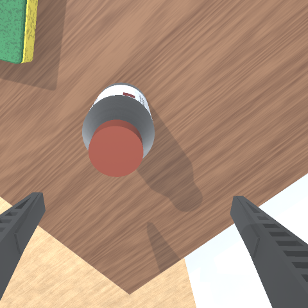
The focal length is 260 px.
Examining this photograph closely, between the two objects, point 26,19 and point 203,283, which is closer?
point 26,19

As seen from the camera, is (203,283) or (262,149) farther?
(203,283)

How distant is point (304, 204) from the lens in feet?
1.600

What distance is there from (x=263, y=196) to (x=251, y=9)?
0.182 metres

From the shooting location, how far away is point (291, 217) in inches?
19.20

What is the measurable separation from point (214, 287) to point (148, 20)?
0.464 meters

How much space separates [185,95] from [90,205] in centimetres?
14.9

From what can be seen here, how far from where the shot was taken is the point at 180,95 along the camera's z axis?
0.238 meters

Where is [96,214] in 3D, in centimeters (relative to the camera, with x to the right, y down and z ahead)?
(-6.2, 6.5, 27.9)

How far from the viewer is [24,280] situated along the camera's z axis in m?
1.522

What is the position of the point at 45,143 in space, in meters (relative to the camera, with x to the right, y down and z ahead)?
(-0.104, -0.010, 0.245)

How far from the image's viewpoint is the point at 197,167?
0.267 meters

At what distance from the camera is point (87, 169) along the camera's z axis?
10.17 inches

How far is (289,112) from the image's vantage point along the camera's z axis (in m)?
0.253

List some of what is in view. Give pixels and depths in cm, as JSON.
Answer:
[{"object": "bottle", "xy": [118, 130], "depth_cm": 13.7}]

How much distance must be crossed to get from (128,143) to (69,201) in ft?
0.523

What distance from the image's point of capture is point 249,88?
24.1 centimetres

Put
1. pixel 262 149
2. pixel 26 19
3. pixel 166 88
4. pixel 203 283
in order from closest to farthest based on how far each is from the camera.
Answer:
pixel 26 19, pixel 166 88, pixel 262 149, pixel 203 283
